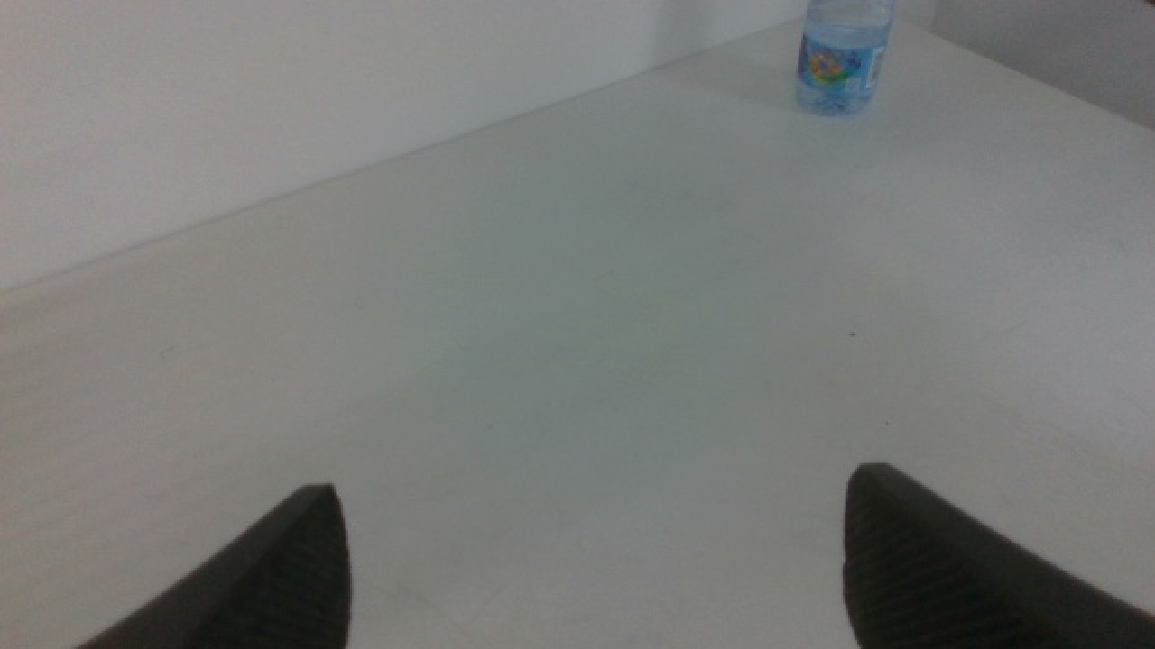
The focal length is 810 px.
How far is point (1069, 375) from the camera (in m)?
0.46
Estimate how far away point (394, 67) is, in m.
0.60
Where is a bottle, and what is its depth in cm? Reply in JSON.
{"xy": [827, 74], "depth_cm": 64.5}
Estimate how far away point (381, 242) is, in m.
0.57
